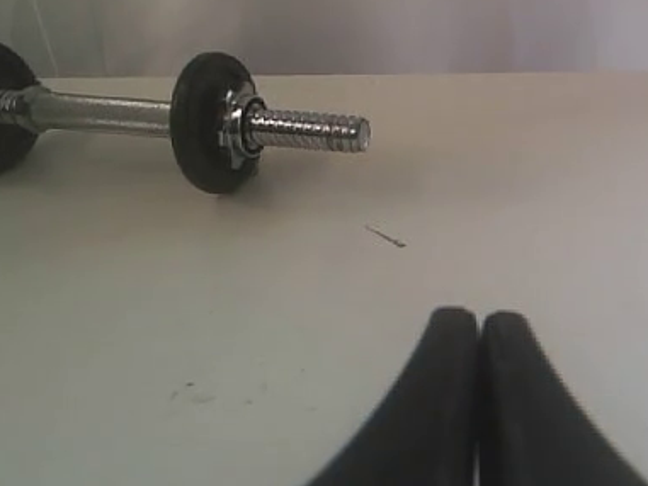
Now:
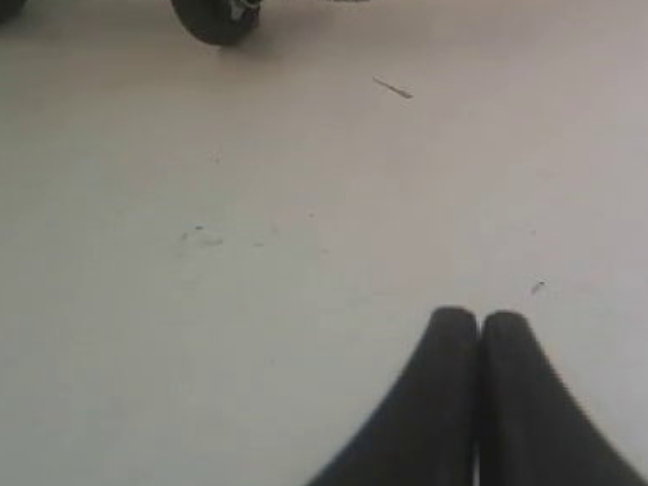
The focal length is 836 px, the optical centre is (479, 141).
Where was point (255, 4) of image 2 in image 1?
[255, 154]
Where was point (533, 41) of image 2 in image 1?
[522, 190]
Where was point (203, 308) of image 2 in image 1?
[190, 470]
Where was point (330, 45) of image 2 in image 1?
[326, 192]
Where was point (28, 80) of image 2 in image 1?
[27, 228]
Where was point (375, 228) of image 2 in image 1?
[366, 384]
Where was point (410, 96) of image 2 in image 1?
[403, 244]
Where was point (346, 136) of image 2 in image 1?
[339, 286]
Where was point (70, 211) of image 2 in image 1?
[62, 365]
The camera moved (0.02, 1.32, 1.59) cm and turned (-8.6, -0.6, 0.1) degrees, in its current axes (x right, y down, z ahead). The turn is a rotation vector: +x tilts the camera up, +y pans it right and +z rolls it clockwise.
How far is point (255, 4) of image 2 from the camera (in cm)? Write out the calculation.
Match in image 1: (255, 154)
Lens distortion: small
With the camera's turn undone = (255, 154) rotated by (8.6, 0.6, -0.1) degrees = (262, 28)
Disparity in y = 28 − 4 = 24 px
Pixels from centre = 28 − 141 = -113 px
Depth = (focal length × move down − pixels from centre × move ahead) ÷ disparity = (836 × 1.32 − (-113) × 1.59) ÷ 24 = (1103.52 − (-179.67)) ÷ 24 = 1283.19 ÷ 24 = 53.5 cm
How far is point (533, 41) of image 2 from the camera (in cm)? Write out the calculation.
Match in image 1: (522, 190)
Lens distortion: small
With the camera's turn undone = (522, 190) rotated by (8.6, 0.6, -0.1) degrees = (531, 64)
Disparity in y = 64 − 41 = 23 px
Pixels from centre = 64 − 141 = -77 px
Depth = (focal length × move down − pixels from centre × move ahead) ÷ disparity = (836 × 1.32 − (-77) × 1.59) ÷ 23 = (1103.52 − (-122.43)) ÷ 23 = 1225.95 ÷ 23 = 53.3 cm
